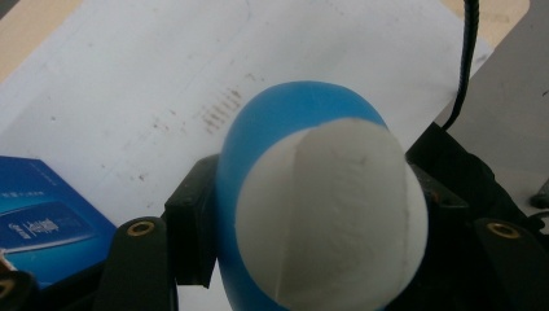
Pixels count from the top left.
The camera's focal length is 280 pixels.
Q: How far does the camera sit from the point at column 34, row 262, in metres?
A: 0.255 m
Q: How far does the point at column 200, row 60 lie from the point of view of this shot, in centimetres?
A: 41.3 cm
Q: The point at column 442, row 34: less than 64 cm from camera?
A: yes
